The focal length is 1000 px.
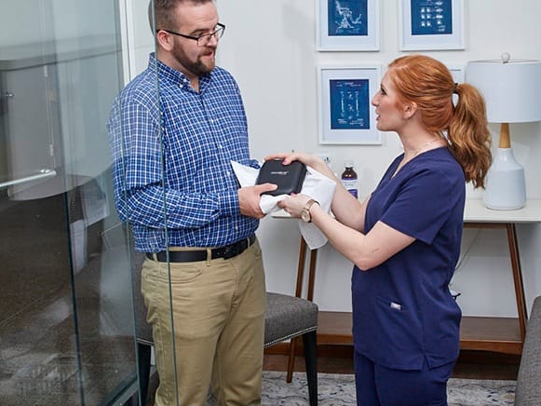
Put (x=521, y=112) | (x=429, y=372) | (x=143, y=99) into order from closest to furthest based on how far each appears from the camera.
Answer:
(x=143, y=99) < (x=429, y=372) < (x=521, y=112)

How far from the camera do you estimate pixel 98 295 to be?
5.07 ft

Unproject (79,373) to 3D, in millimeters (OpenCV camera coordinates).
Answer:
(-302, 271, 1564)

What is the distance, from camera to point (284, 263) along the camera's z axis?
4802 mm

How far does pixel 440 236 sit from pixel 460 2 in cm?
222

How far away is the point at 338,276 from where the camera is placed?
15.6ft

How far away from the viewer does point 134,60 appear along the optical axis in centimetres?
146

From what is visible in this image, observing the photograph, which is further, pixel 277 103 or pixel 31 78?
pixel 277 103

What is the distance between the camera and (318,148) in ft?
15.3

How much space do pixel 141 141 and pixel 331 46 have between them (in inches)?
123

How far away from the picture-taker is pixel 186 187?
9.02ft

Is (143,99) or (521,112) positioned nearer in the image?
(143,99)

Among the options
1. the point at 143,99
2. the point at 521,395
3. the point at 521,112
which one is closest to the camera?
the point at 143,99

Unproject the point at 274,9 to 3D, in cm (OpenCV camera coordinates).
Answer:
(2, -89, 463)

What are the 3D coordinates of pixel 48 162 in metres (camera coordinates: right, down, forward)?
(-0.35, -0.06, 1.55)

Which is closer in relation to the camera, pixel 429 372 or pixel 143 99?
pixel 143 99

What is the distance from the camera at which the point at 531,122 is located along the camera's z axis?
4402 millimetres

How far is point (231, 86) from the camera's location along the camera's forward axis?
303 centimetres

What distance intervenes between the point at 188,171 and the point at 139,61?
129cm

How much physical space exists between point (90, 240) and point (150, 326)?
16 centimetres

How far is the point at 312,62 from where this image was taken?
4.63 m

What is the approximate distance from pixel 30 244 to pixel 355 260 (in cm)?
105

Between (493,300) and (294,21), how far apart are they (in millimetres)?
1570
